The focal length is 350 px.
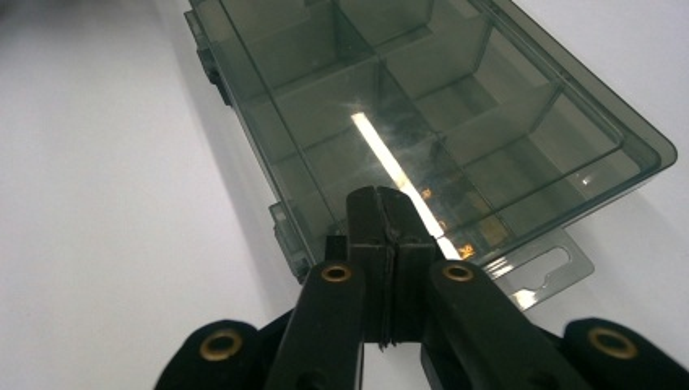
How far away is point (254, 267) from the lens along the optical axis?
16.3cm

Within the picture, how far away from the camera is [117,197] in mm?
184

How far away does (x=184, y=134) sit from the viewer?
198 mm

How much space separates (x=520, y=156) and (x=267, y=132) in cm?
12.2

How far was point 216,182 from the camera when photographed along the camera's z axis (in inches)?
7.21

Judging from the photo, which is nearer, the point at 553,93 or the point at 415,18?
the point at 553,93

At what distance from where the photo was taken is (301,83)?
0.21 meters

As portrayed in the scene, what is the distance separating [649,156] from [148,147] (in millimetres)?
229

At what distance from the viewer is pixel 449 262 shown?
7.7cm

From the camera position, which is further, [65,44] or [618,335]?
[65,44]

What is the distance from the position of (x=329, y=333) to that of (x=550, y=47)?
15.5cm

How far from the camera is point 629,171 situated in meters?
0.13

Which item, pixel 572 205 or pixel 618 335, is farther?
pixel 572 205

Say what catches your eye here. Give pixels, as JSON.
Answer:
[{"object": "box", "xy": [423, 114]}]

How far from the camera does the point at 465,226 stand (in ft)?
0.36

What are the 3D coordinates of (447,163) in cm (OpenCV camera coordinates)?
(3.7, -1.2, 12.4)

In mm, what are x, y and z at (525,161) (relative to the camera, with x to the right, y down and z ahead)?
(89, -17, 171)

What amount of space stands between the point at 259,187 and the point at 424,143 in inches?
3.50
